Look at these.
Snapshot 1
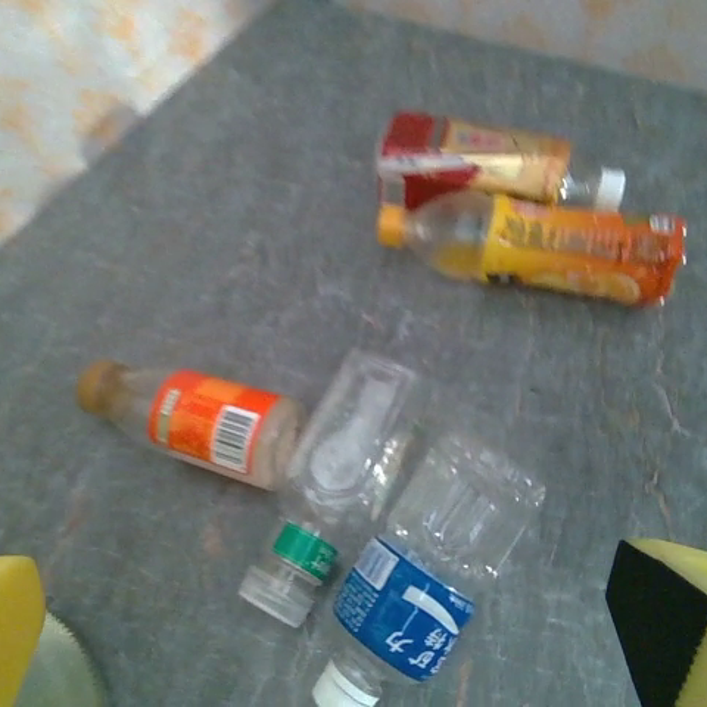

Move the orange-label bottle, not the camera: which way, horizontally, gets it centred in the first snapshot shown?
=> right
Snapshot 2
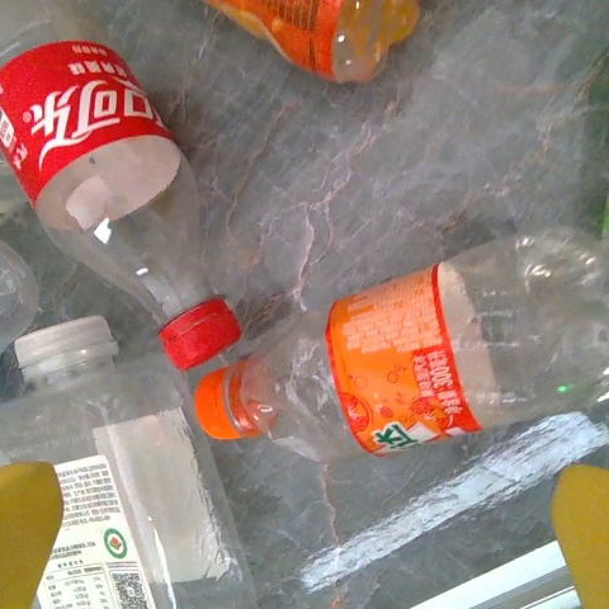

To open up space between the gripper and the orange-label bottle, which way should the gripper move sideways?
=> left
